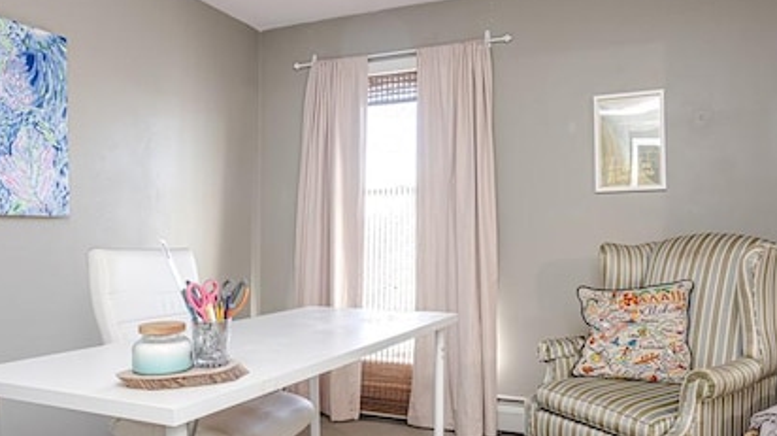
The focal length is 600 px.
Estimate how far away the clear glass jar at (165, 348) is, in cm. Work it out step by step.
Edge pixels: (131, 347), (192, 347)
Actual span ≈ 14.0 cm
Apparent span = 192 − 131 = 61 px
Distance = focal length × actual span / apparent span = 600 × 14.0 / 61 = 137.7 cm
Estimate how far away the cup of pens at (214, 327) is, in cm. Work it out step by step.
Edge pixels: (213, 279), (213, 367)
Actual span ≈ 22.0 cm
Apparent span = 367 − 279 = 88 px
Distance = focal length × actual span / apparent span = 600 × 22.0 / 88 = 150.0 cm
